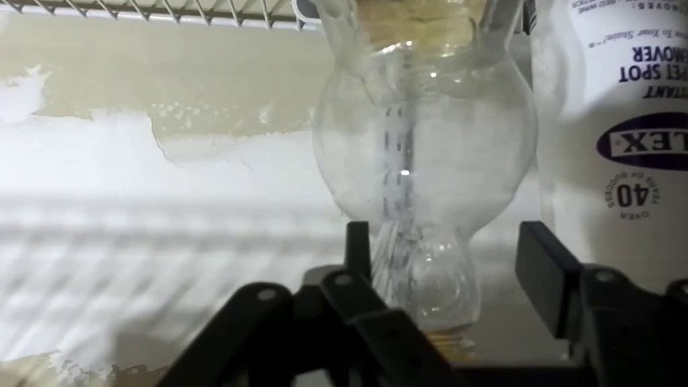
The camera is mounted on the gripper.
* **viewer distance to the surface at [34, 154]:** 426 millimeters
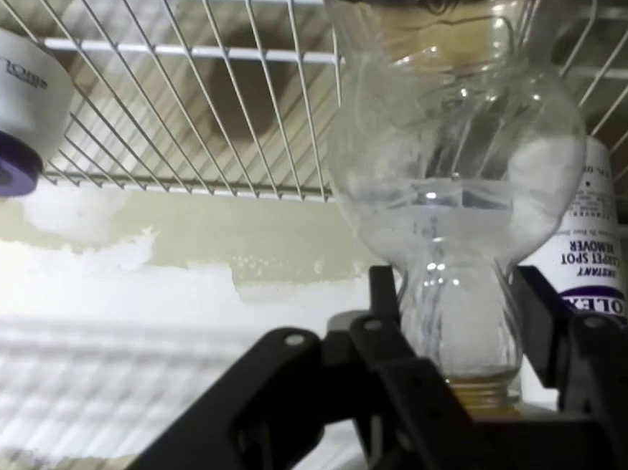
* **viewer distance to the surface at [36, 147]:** 377 millimeters
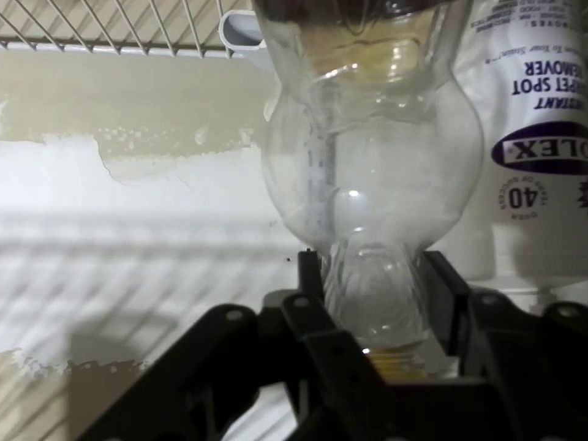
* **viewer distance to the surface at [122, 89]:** 439 millimeters
